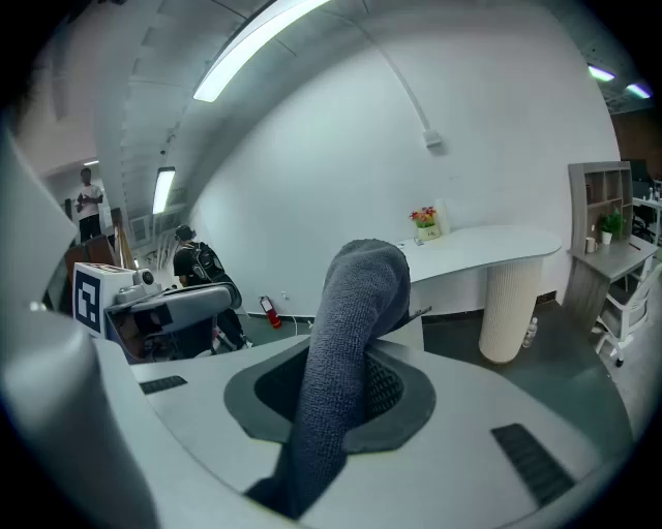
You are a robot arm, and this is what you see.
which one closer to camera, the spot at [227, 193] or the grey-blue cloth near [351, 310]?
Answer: The grey-blue cloth near [351, 310]
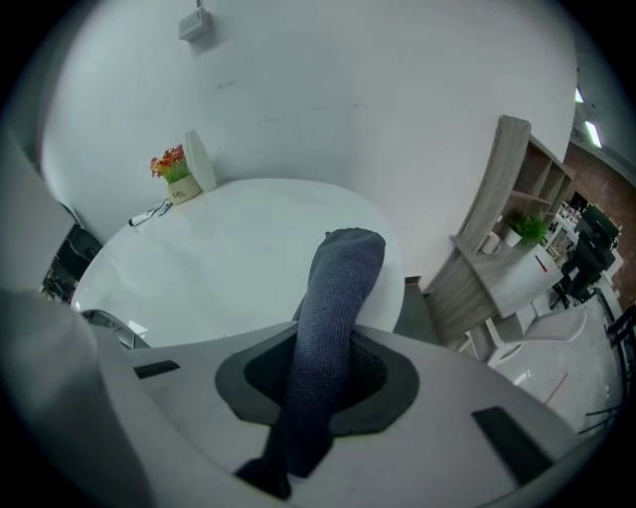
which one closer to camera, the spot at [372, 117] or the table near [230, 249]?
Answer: The table near [230, 249]
